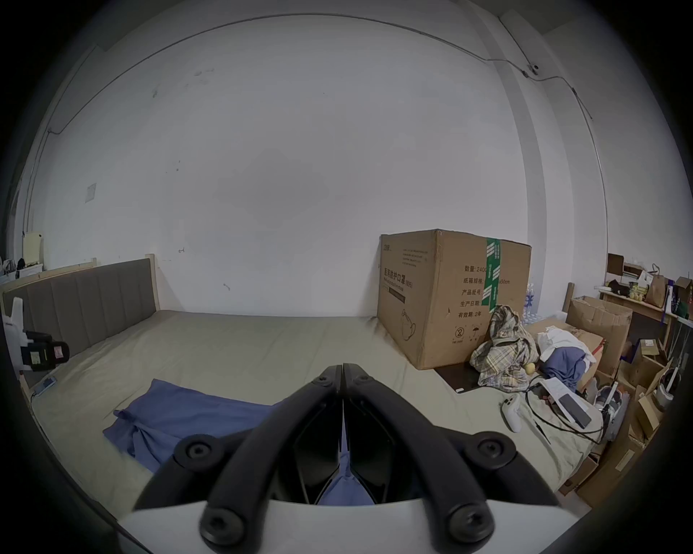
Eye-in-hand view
Where along the depth axis is pixel (251,281), counting from the camera? I need it in centimeters.
=> I'd estimate 112 centimetres.
Could you estimate how far pixel (237,308) is from the camera? I need it in centimeters.
=> Close to 113 centimetres.
Compute the depth of pixel (326,135) in camera coordinates. I need it in centimeters.
=> Depth: 103 centimetres.
What's the z-distance of pixel (336,256) from the camera? I need it in centimeters.
=> I'd say 117 centimetres.
How far apart, point to point, are pixel (363,185) and pixel (251,281)? I need it in centimeters.
=> Looks like 86 centimetres.
Camera distance of pixel (363,185)? I need it in centimeters.
=> The depth is 112 centimetres.
how far away is pixel (332,258) from the camera in this shot
I need it in centimeters.
=> About 117 centimetres.
